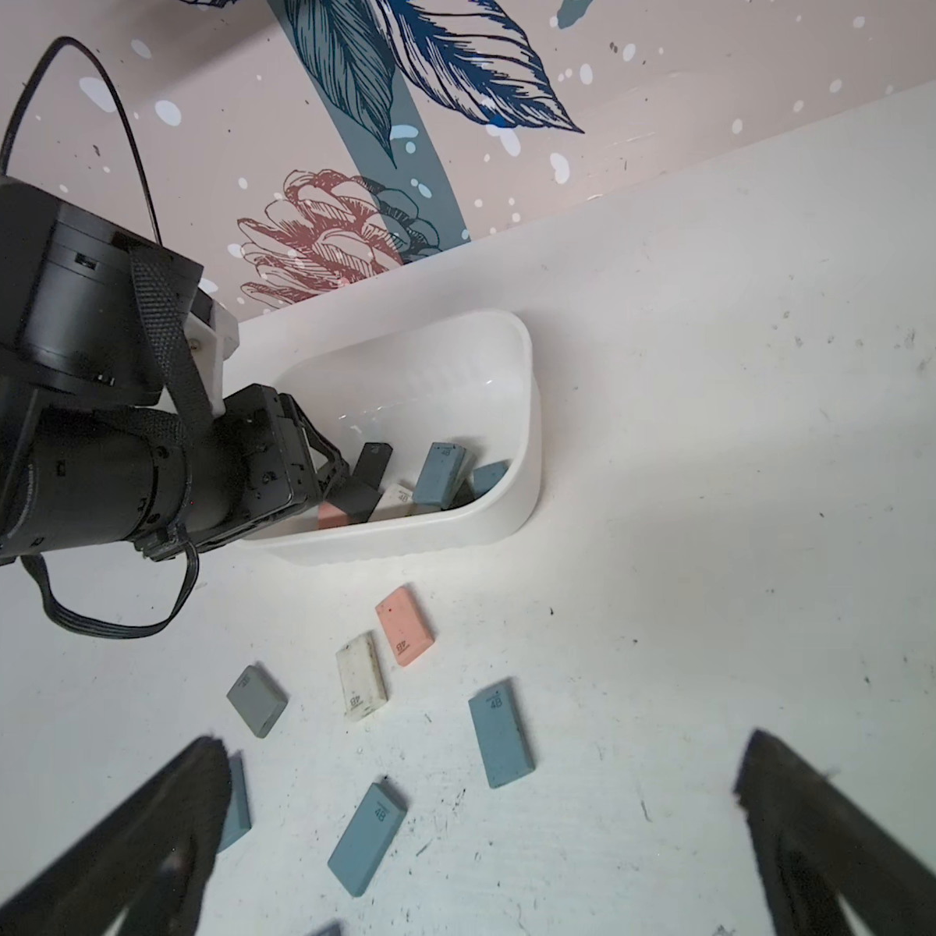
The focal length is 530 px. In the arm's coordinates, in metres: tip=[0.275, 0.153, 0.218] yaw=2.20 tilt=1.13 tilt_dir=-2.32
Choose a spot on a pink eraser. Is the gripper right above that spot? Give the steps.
Pink eraser: at (408, 635)
Going straight down, the gripper lands at: (644, 831)
Error right in the picture ~ -0.132 m
Error up in the picture ~ 0.101 m
Picture right, in the arm's axes = (cos(yaw), sin(yaw)) = (cos(2.20), sin(2.20)) = (-0.589, 0.808)
Picture up, in the arm's axes = (-sin(yaw), cos(yaw)) = (-0.808, -0.589)
Move = error right * picture right + error up * picture up = -0.132 * (-0.589, 0.808) + 0.101 * (-0.808, -0.589) = (-0.004, -0.166) m
Goal = tip + move = (0.275, 0.153) + (-0.004, -0.166) = (0.271, -0.013) m
Length of the move = sqrt((-0.004)**2 + (-0.166)**2) = 0.166 m
Lined up (within 0.02 m)? 0.166 >= 0.02, so no
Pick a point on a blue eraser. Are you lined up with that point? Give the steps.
Blue eraser: at (366, 840)
Going straight down, the gripper lands at: (644, 831)
Error right in the picture ~ -0.150 m
Error up in the picture ~ -0.004 m
Picture right, in the arm's axes = (cos(yaw), sin(yaw)) = (cos(2.20), sin(2.20)) = (-0.589, 0.808)
Picture up, in the arm's axes = (-sin(yaw), cos(yaw)) = (-0.808, -0.589)
Move = error right * picture right + error up * picture up = -0.150 * (-0.589, 0.808) + (-0.004) * (-0.808, -0.589) = (0.092, -0.119) m
Goal = tip + move = (0.275, 0.153) + (0.092, -0.119) = (0.367, 0.034) m
Length of the move = sqrt(0.092**2 + (-0.119)**2) = 0.150 m
Lined up (within 0.02 m)? 0.150 >= 0.02, so no
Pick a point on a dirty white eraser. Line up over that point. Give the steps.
Dirty white eraser: at (397, 498)
Going straight down, the gripper lands at: (644, 831)
Error right in the picture ~ -0.148 m
Error up in the picture ~ 0.199 m
Picture right, in the arm's axes = (cos(yaw), sin(yaw)) = (cos(2.20), sin(2.20)) = (-0.589, 0.808)
Picture up, in the arm's axes = (-sin(yaw), cos(yaw)) = (-0.808, -0.589)
Move = error right * picture right + error up * picture up = -0.148 * (-0.589, 0.808) + 0.199 * (-0.808, -0.589) = (-0.074, -0.237) m
Goal = tip + move = (0.275, 0.153) + (-0.074, -0.237) = (0.201, -0.084) m
Length of the move = sqrt((-0.074)**2 + (-0.237)**2) = 0.248 m
Lined up before moving (within 0.02 m)? 0.248 >= 0.02, so no
